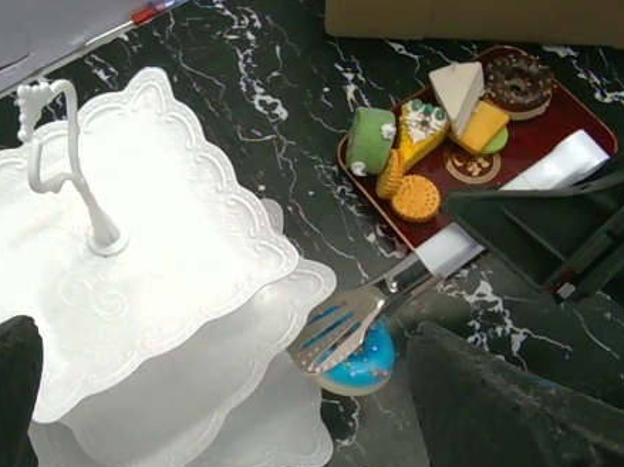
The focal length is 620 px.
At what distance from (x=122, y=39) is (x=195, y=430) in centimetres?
48.5

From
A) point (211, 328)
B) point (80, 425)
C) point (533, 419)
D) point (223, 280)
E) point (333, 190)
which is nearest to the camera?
point (533, 419)

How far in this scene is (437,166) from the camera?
0.631 meters

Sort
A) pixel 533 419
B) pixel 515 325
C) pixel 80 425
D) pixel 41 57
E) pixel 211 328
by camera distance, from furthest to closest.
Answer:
pixel 41 57, pixel 515 325, pixel 211 328, pixel 80 425, pixel 533 419

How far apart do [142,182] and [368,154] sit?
301mm

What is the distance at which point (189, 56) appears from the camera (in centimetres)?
67.9

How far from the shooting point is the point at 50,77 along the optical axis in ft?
2.162

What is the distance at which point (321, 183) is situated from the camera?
0.621m

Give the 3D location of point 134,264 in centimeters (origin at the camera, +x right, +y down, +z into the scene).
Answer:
(-8.8, 1.5, 29.6)

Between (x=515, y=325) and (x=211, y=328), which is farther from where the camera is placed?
(x=515, y=325)

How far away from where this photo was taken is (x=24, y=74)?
0.657 meters

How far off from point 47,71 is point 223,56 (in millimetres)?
199

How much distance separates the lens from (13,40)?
2.087 feet

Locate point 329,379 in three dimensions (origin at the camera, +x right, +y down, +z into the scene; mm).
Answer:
(10, 100, 421)

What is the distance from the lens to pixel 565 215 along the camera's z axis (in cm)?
38.4

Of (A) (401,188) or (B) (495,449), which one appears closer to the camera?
(B) (495,449)

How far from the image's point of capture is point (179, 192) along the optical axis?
0.316 metres

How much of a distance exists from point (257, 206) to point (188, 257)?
4.5 cm

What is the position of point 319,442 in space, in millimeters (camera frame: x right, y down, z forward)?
(5, 174, 510)

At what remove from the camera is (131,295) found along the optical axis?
11.35 inches

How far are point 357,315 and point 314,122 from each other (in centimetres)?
28.9

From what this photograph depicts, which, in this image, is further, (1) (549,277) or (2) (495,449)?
(1) (549,277)

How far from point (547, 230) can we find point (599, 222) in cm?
2.7
